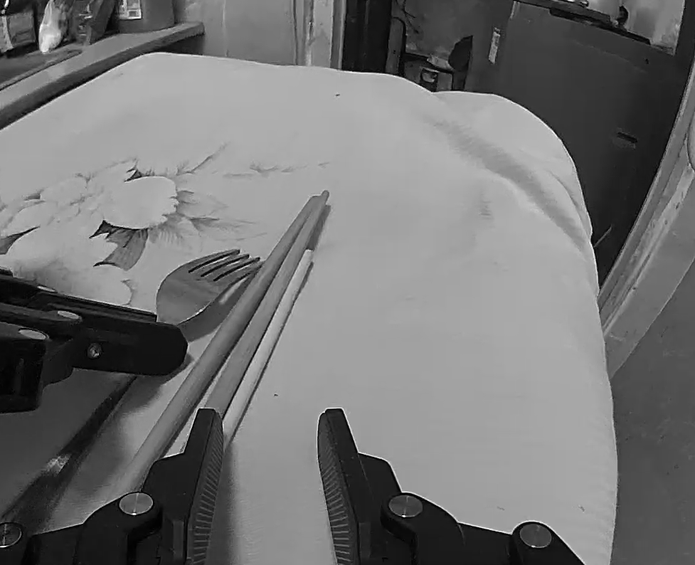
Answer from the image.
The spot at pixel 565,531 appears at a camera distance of 11.5 cm.
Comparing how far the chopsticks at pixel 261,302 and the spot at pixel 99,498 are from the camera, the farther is the chopsticks at pixel 261,302.
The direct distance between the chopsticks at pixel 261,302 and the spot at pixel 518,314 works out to 11.3 cm.
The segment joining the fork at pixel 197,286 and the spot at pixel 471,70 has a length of 143.8 cm.
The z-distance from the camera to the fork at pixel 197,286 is 16.9 cm.
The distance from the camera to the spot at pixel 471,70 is 131.5 cm.
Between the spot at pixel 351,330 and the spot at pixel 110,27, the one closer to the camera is the spot at pixel 351,330.
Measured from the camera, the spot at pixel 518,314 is 18.6 cm away.
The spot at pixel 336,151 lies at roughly 28.6 cm from the camera.
